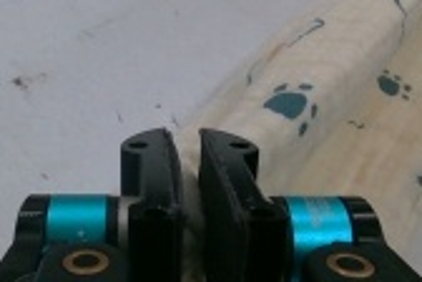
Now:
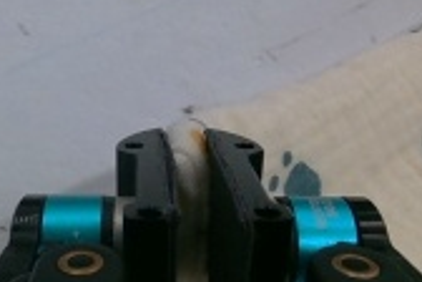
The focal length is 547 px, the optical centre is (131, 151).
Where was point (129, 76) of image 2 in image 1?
out of view
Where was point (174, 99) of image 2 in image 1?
[6, 74]
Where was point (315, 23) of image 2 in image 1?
[126, 7]
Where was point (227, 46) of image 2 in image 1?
[51, 31]
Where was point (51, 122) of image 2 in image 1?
out of view
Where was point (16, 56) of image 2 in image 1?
out of view
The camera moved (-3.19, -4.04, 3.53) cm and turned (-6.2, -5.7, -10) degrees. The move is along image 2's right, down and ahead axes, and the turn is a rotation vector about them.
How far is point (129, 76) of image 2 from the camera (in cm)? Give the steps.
Match in image 1: out of view, so can't triangulate
Estimated depth: about 16.7 cm
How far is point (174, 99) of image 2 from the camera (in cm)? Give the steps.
Match in image 1: (6, 74)
Lens distortion: small
With the camera's turn undone = (6, 74) rotated by (6.2, 5.7, 10) degrees = (80, -2)
Parallax in y = -2 - 99 = -101 px
Pixels from centre = -2 - 151 = -153 px
Depth = (focal length * move down - pixels from centre * move ahead) / parallax = (547 * (-4.04) - (-153) * 3.53) / (-101) = (-2209.88 - (-540.09)) / (-101) = -1669.79 / (-101) = 16.5 cm
